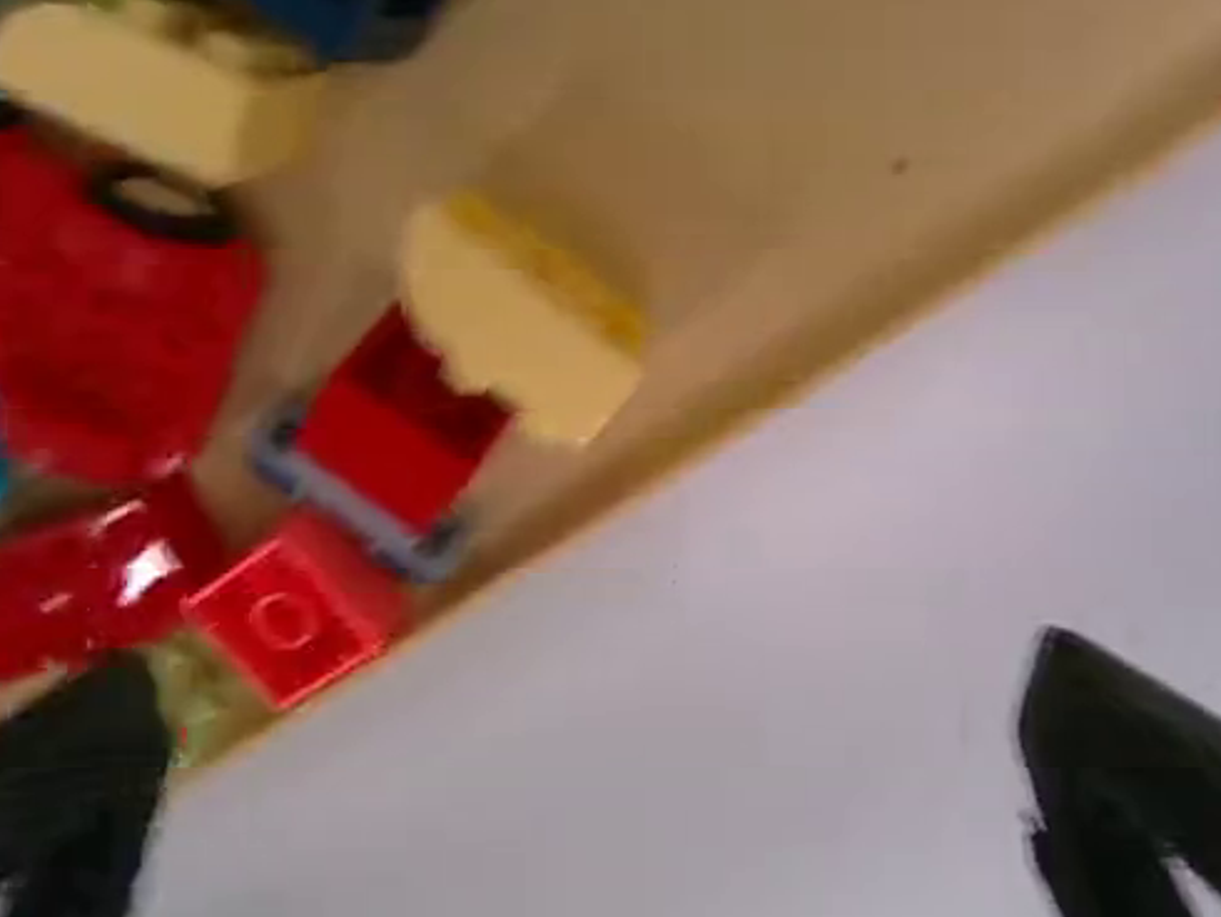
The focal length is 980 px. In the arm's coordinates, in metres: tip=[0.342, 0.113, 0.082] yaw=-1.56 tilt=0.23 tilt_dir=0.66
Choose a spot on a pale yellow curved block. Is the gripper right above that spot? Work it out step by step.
Pale yellow curved block: at (524, 322)
Going straight down, the gripper lands at: (665, 366)
Offset right in the picture ≈ -0.023 m
Offset up in the picture ≈ 0.017 m
Picture right, in the arm's axes = (cos(yaw), sin(yaw)) = (cos(-1.56), sin(-1.56)) = (0.011, -1.000)
Picture up, in the arm's axes = (-sin(yaw), cos(yaw)) = (1.000, 0.011)
Move = offset right · picture right + offset up · picture up = -0.023 · (0.011, -1.000) + 0.017 · (1.000, 0.011) = (0.017, 0.023) m
Goal = tip + move = (0.342, 0.113) + (0.017, 0.023) = (0.359, 0.136) m
Length of the move = √(0.017² + 0.023²) = 0.029 m
Lined up (within 0.02 m)? 0.029 ≥ 0.02, so no
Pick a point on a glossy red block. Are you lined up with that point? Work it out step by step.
Glossy red block: at (302, 614)
Going straight down, the gripper lands at: (665, 366)
Offset right in the picture ≈ -0.075 m
Offset up in the picture ≈ -0.052 m
Picture right, in the arm's axes = (cos(yaw), sin(yaw)) = (cos(-1.56), sin(-1.56)) = (0.011, -1.000)
Picture up, in the arm's axes = (-sin(yaw), cos(yaw)) = (1.000, 0.011)
Move = offset right · picture right + offset up · picture up = -0.075 · (0.011, -1.000) + (-0.052) · (1.000, 0.011) = (-0.053, 0.074) m
Goal = tip + move = (0.342, 0.113) + (-0.053, 0.074) = (0.289, 0.187) m
Length of the move = √((-0.053)² + 0.074²) = 0.091 m
Lined up (within 0.02 m)? 0.091 ≥ 0.02, so no
